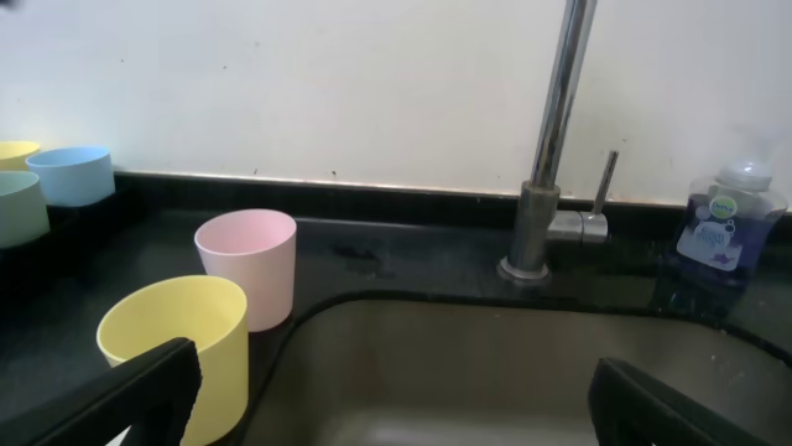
(1) Find the depth of the faucet at (x=542, y=223).
Solution: Approximately 39.6 centimetres.
(2) What's the approach-axis offset to the yellow cup at (x=191, y=307) from the fingertips?
Solution: 13.9 centimetres forward.
(3) how far till the fingertips are even with the pink cup at (x=245, y=240)
Solution: 23.7 centimetres.
(4) Is the yellow cup at (x=191, y=307) leftward or rightward of the gripper?
Solution: Left!
